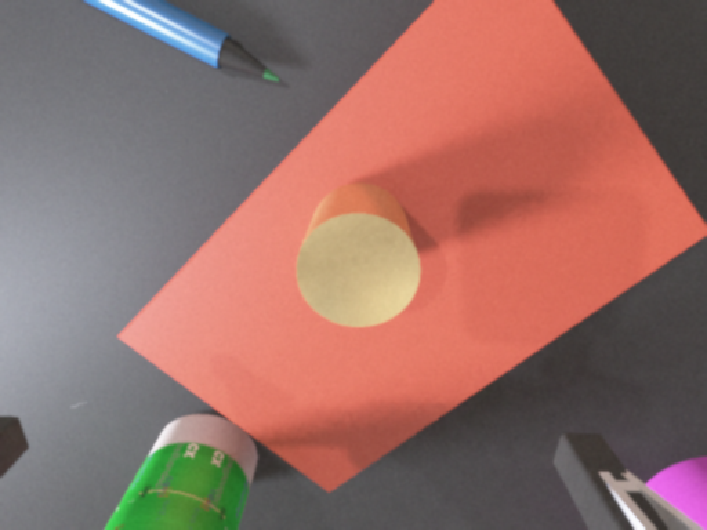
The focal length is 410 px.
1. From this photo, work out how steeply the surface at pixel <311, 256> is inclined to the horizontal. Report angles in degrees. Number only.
0
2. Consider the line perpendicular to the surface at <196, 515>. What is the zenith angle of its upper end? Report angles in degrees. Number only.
90
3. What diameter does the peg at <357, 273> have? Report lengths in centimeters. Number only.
2.7
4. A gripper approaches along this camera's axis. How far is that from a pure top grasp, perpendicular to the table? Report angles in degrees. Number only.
23
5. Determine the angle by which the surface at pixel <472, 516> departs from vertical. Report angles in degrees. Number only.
90
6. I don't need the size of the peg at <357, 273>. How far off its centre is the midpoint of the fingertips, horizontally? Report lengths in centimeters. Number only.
2.7
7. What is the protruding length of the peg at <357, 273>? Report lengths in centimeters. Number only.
3.0
